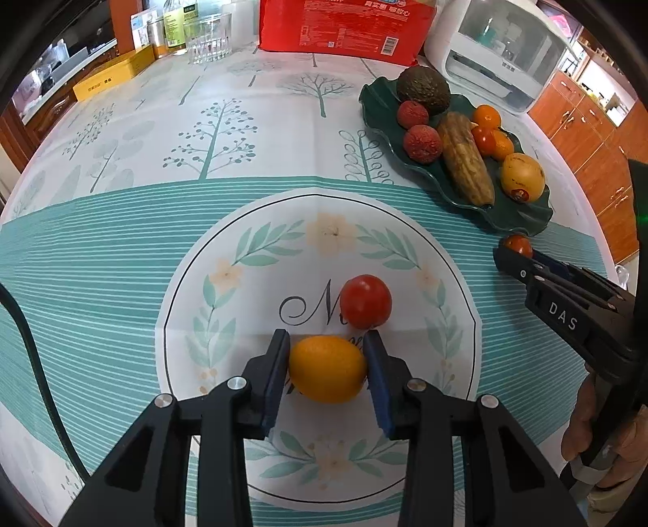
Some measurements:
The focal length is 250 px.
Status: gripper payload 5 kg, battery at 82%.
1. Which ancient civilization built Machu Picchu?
The Inca
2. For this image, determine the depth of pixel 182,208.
5.9 in
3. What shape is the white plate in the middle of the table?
Round
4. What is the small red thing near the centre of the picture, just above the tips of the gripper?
It is a tomato.
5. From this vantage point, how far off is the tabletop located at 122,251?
5.2 in
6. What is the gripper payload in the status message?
5 kg
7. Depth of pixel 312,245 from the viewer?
6.0 in
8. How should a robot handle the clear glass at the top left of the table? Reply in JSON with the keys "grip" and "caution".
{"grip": "hold it gently but securely around the sides", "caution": "it could break, so set it down softly"}
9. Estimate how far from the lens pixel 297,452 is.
4.2 in
